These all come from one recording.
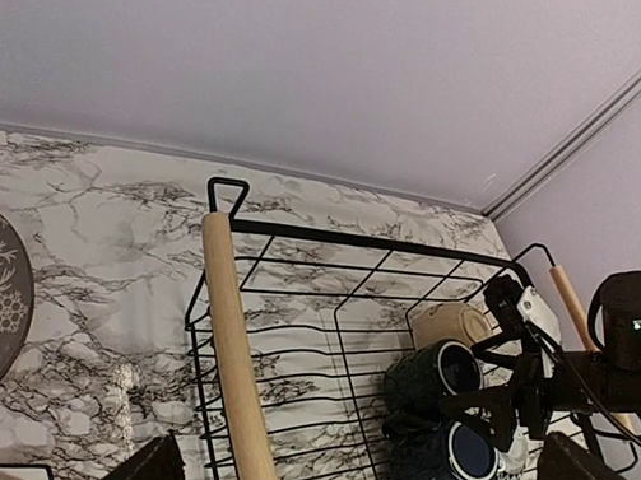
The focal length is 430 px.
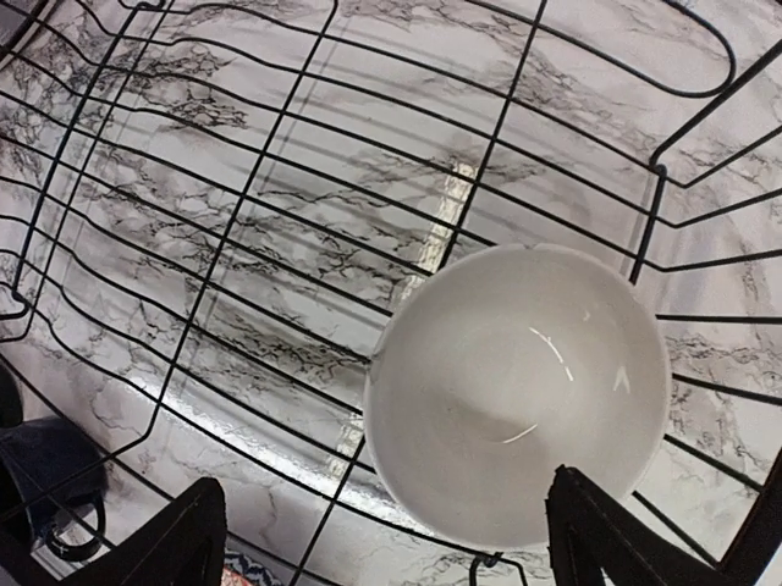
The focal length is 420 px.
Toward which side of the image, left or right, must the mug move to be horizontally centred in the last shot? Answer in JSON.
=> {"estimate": "right"}
